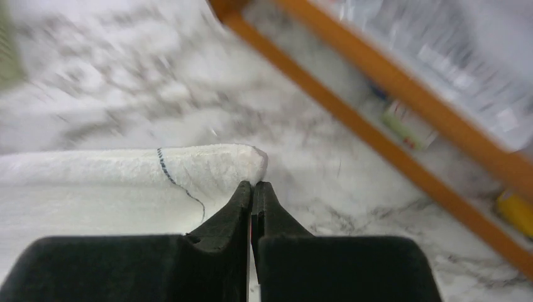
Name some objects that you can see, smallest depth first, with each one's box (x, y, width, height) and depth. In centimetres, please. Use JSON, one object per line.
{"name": "wooden rack", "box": [209, 0, 324, 281], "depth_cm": 16.1}
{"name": "clear plastic container", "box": [310, 0, 223, 152], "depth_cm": 17.1}
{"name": "small green white box", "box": [382, 101, 56, 49], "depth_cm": 27.2}

